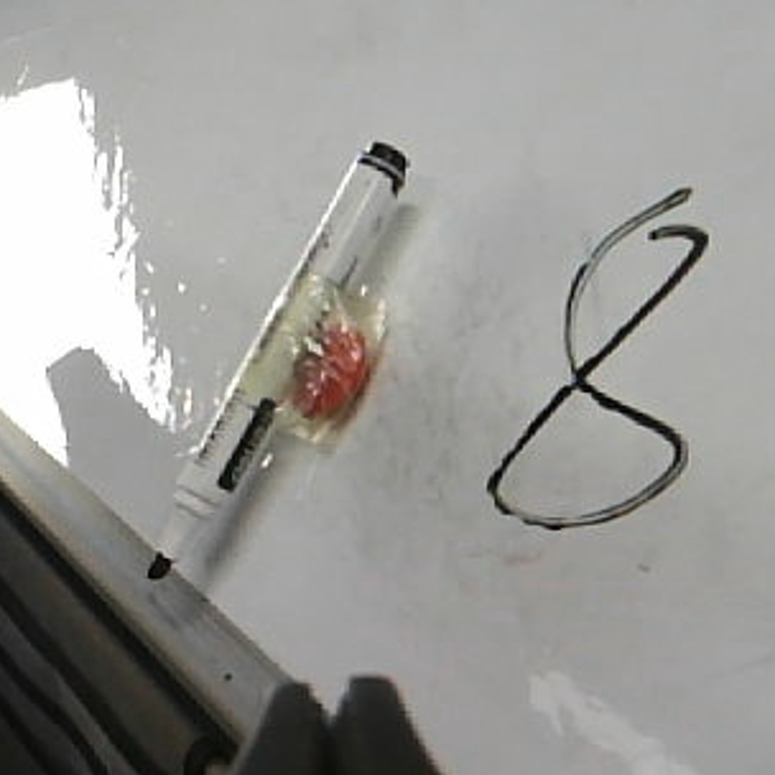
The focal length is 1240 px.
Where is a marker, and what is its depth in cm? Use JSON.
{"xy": [302, 368], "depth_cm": 35.3}
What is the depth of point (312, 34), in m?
0.455
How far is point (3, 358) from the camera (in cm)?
53.1
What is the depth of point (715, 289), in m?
0.284
